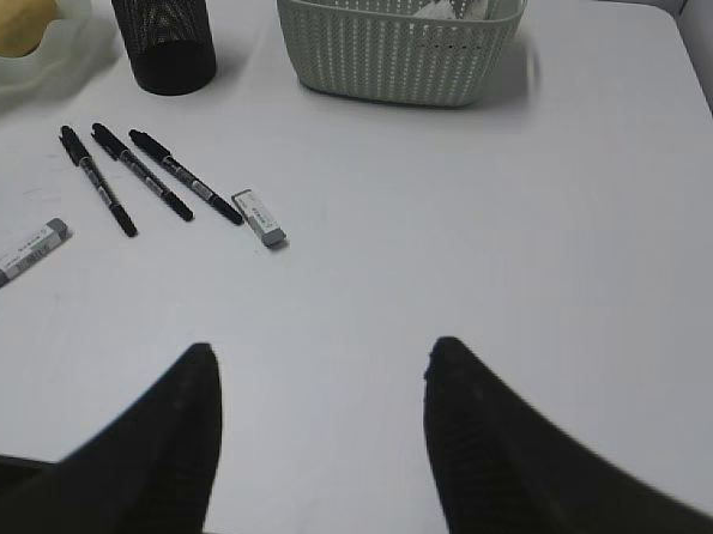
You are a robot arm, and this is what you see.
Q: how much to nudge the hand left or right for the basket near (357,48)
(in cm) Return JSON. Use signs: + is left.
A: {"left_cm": -3.2}
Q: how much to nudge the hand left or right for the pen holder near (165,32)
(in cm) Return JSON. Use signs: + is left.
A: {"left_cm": 12.0}
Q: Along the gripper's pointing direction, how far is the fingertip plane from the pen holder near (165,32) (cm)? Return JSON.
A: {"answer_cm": 40.9}
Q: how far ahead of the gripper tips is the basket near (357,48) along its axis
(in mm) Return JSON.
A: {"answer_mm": 389}
